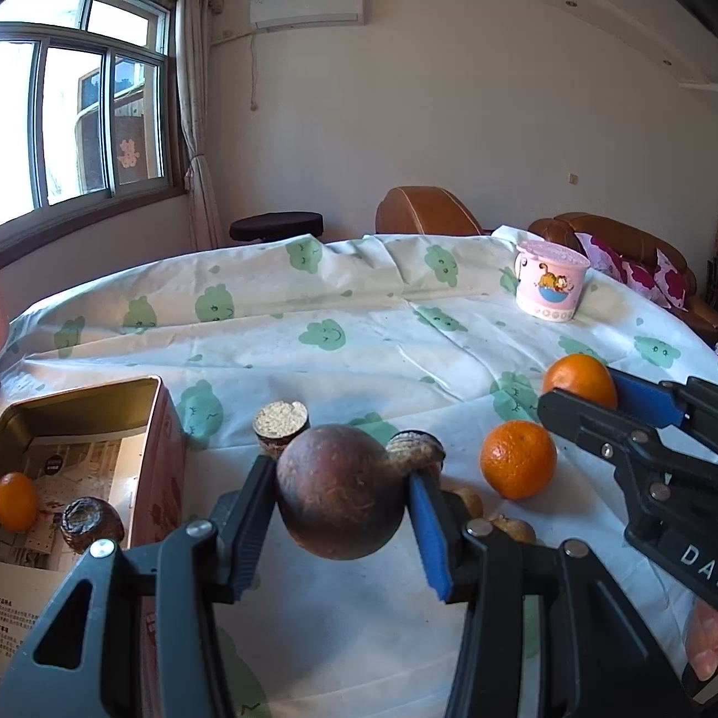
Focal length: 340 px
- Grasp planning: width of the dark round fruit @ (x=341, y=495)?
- Roughly 4.0 centimeters
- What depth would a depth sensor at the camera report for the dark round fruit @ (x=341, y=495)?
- Roughly 9.4 centimeters
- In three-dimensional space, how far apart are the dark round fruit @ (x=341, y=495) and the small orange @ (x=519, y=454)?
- Roughly 11.2 centimeters
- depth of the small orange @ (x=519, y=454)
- Roughly 15.6 centimeters
